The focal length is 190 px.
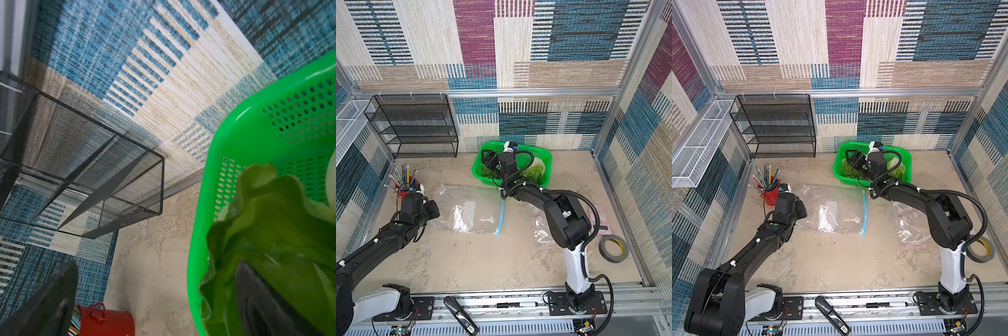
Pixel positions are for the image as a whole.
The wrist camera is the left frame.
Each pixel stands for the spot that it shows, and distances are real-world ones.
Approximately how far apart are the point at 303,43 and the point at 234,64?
0.261ft

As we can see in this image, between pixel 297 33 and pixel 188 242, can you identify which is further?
pixel 188 242

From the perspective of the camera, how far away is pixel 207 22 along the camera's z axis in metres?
0.231

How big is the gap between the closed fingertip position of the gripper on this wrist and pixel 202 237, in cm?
14.6

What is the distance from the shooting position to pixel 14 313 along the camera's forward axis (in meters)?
0.061

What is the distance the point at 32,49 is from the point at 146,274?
0.453 m

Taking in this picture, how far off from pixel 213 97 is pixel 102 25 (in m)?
0.185

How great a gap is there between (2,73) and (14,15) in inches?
3.48

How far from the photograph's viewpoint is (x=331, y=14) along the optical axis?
0.215m

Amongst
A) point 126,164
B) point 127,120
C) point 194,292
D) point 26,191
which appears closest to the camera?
point 194,292

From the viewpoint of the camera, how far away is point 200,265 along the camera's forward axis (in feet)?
0.713

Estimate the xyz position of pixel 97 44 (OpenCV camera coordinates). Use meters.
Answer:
(-0.100, -0.163, 0.259)

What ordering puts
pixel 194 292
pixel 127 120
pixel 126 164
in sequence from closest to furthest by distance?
1. pixel 194 292
2. pixel 127 120
3. pixel 126 164

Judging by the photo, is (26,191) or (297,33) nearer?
(297,33)

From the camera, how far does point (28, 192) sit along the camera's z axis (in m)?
0.578

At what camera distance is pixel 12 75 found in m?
0.257

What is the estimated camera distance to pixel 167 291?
36.5cm

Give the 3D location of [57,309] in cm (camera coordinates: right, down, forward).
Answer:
(-4.6, 5.5, 7.6)

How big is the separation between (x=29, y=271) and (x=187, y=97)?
23.87 inches

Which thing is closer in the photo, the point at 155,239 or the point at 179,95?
the point at 179,95

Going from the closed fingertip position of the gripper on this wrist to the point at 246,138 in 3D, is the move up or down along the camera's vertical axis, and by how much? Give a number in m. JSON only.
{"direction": "up", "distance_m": 0.089}

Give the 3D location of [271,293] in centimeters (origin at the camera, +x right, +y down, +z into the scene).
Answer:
(4.0, 4.6, 7.7)

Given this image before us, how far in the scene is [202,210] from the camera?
24.5 centimetres

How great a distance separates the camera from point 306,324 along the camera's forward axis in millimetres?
66

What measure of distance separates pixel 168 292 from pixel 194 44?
392 mm

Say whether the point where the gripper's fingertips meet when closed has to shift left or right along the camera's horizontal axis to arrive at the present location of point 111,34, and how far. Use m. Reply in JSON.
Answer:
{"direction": "left", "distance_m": 0.072}

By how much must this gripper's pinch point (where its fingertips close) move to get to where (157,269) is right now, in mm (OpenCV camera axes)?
(-18, 155, 316)
